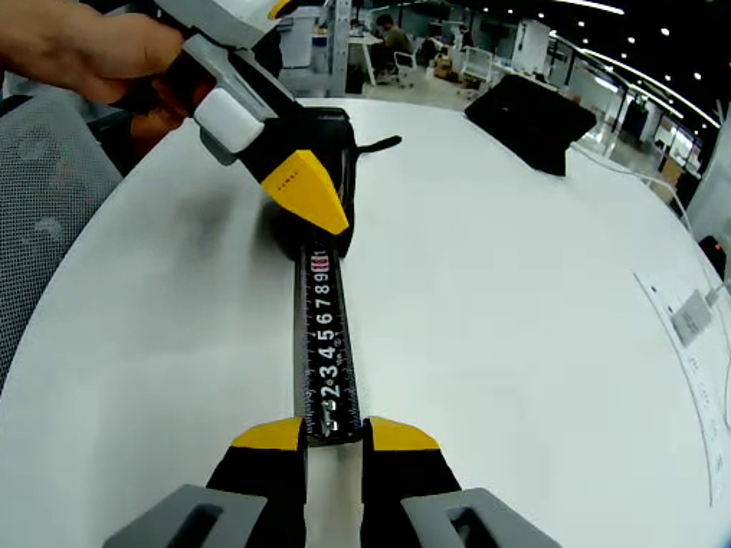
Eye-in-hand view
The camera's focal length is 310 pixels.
A string stretched from point <202, 407> to the blade at <328, 355> would measure 7.0 centimetres.
Point <212, 194> sits 24.5 centimetres from the camera.
The z-distance from the camera to the blade at <328, 355> is 13.1 centimetres.
Comparing point <518, 317> with point <359, 460>, the nearer to the camera is point <359, 460>.
Judging by eye, point <531, 281> is 21.8 centimetres from the camera.
